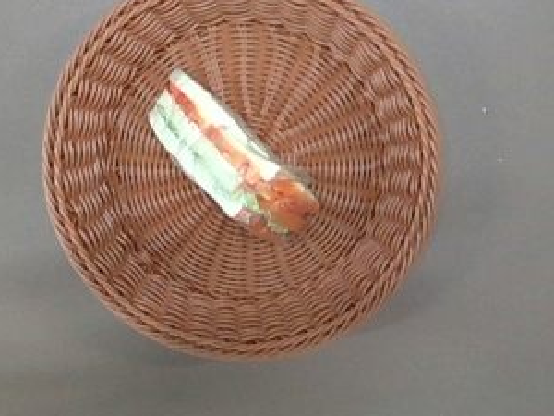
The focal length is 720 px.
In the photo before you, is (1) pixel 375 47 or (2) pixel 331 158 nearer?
(1) pixel 375 47

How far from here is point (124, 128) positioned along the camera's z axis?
568 mm

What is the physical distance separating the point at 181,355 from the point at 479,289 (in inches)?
10.16

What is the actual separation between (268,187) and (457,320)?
0.783 feet

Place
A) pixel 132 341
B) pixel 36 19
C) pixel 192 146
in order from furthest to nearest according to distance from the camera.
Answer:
pixel 132 341 > pixel 36 19 > pixel 192 146

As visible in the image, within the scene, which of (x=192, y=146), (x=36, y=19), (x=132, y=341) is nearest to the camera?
(x=192, y=146)

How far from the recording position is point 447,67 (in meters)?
0.572

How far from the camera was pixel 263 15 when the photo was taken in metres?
0.550

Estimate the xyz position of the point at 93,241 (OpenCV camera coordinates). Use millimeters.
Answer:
(-142, 26, 551)

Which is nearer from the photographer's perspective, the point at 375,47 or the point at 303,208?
the point at 303,208

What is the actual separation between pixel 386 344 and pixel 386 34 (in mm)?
258

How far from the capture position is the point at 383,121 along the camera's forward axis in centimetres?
55.6

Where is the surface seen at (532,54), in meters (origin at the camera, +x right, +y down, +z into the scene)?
(0.201, -0.120, 0.570)

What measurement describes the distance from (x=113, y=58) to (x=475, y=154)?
29.4 centimetres

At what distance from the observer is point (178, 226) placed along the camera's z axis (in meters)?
0.581

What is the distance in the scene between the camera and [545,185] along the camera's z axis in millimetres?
587

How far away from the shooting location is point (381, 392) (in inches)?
24.26

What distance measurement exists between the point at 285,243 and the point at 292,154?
2.83 inches

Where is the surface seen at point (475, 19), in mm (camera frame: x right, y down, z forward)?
(155, -147, 566)

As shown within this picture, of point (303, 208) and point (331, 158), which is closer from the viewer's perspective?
point (303, 208)

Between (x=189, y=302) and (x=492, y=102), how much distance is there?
290 mm

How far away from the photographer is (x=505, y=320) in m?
0.606

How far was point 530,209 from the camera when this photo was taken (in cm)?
59.1
